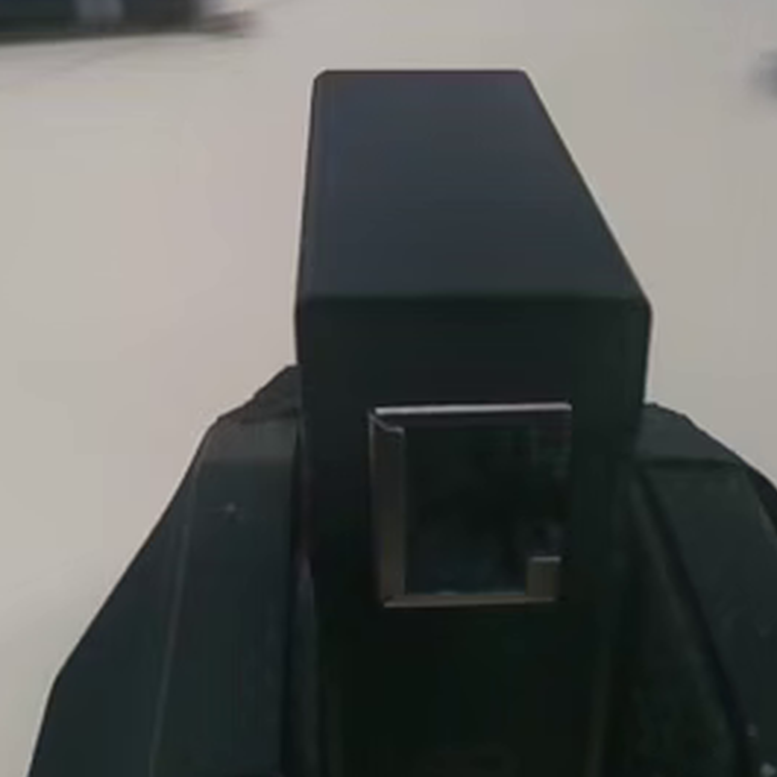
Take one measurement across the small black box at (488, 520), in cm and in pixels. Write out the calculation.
Real size ≈ 1.9 cm
Opposite edges: (306, 524), (617, 518)
Apparent size = √((617 − 306)² + (524 − 518)²) = 311 px
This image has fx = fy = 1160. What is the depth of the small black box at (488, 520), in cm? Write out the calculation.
Distance = focal length × real size ÷ apparent size = 1160 × 1.9 ÷ 311 = 7.1 cm
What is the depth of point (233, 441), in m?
0.08
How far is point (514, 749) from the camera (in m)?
0.07
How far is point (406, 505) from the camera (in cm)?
6.9
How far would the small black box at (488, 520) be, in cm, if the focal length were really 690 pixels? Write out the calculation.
Distance = focal length × real size ÷ apparent size = 690 × 1.9 ÷ 311 = 4.2 cm
